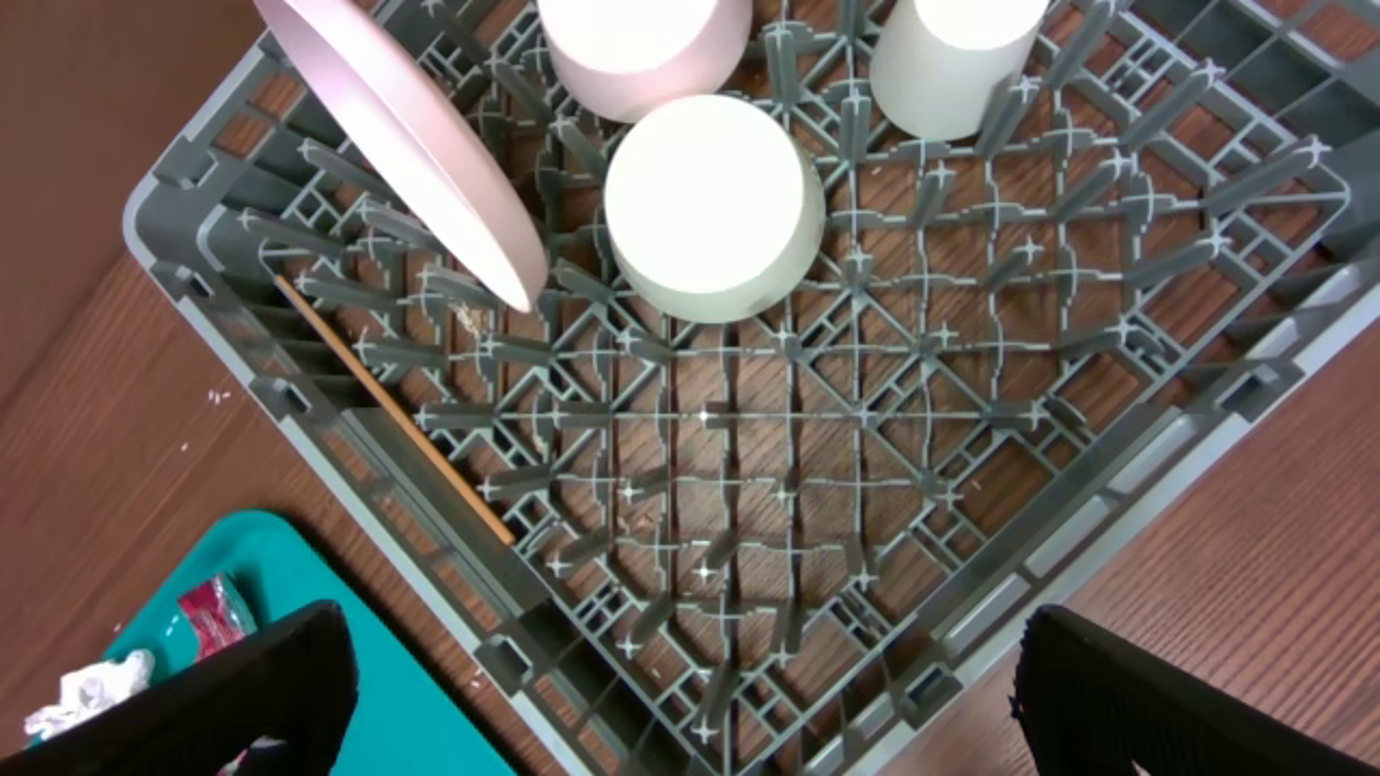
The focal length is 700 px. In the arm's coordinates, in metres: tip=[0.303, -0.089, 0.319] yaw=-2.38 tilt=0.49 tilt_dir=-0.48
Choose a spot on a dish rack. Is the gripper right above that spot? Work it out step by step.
Dish rack: pixel (803, 488)
Where the gripper would land: (779, 462)
Error right in the image ≈ 0.015 m
Error up in the image ≈ -0.015 m
Image right, in the arm's axes = (cos(yaw), sin(yaw)) = (cos(-2.38), sin(-2.38)) = (-0.724, -0.690)
Image up, in the arm's axes = (-sin(yaw), cos(yaw)) = (0.690, -0.724)
Move = error right × image right + error up × image up = 0.015 × (-0.724, -0.690) + (-0.015) × (0.690, -0.724) = (-0.021, 0.001) m
Target = tip + move = (0.303, -0.089) + (-0.021, 0.001) = (0.282, -0.088) m
Distance to move = √((-0.021)² + 0.001²) = 0.021 m
Lined up (within 0.02 m)? 0.021 ≥ 0.02, so no
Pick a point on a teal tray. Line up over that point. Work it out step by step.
Teal tray: pixel (410, 736)
Where the gripper would land: (779, 462)
Error right in the image ≈ -0.237 m
Error up in the image ≈ -0.185 m
Image right, in the arm's axes = (cos(yaw), sin(yaw)) = (cos(-2.38), sin(-2.38)) = (-0.724, -0.690)
Image up, in the arm's axes = (-sin(yaw), cos(yaw)) = (0.690, -0.724)
Move = error right × image right + error up × image up = -0.237 × (-0.724, -0.690) + (-0.185) × (0.690, -0.724) = (0.044, 0.297) m
Target = tip + move = (0.303, -0.089) + (0.044, 0.297) = (0.347, 0.208) m
Distance to move = √(0.044² + 0.297²) = 0.300 m
Already lined up (within 0.02 m)? 0.300 ≥ 0.02, so no
